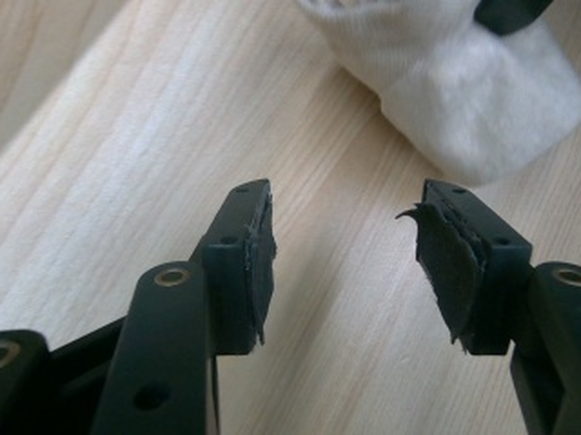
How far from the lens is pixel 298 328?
0.140m

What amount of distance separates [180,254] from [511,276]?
0.107m

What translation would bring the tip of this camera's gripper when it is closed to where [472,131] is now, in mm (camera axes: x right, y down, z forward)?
(41, -30, 12)

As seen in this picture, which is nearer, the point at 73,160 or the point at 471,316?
the point at 471,316

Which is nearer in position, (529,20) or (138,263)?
(529,20)

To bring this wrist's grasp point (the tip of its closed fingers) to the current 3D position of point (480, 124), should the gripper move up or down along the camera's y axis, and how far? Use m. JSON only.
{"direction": "up", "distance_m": 0.032}

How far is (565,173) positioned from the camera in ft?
0.542

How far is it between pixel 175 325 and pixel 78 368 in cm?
2.1

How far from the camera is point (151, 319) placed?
0.210 feet

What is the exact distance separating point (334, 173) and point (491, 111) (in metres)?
0.060

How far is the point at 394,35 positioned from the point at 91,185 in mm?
114

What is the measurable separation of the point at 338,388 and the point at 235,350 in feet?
0.228

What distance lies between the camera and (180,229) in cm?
14.5

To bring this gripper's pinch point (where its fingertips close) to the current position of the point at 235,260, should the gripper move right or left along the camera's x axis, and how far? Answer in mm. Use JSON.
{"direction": "left", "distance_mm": 28}

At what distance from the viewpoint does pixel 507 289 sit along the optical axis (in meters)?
0.075

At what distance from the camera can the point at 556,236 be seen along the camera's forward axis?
158 millimetres

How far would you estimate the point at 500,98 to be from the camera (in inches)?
4.65

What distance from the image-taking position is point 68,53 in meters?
0.156

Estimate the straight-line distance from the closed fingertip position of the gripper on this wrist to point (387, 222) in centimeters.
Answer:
4.7

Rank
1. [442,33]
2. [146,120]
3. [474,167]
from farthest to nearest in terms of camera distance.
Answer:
[146,120] > [474,167] > [442,33]

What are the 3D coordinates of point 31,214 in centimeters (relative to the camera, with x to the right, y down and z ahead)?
(-8.9, -0.1, 14.1)

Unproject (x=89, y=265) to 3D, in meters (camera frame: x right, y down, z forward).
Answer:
(-0.068, 0.016, 0.139)

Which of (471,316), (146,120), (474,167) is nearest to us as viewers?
(471,316)

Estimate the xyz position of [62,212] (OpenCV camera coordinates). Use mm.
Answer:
(-79, -2, 142)

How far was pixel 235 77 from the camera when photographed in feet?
0.527

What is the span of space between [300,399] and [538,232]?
0.117 m

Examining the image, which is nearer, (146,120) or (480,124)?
(480,124)
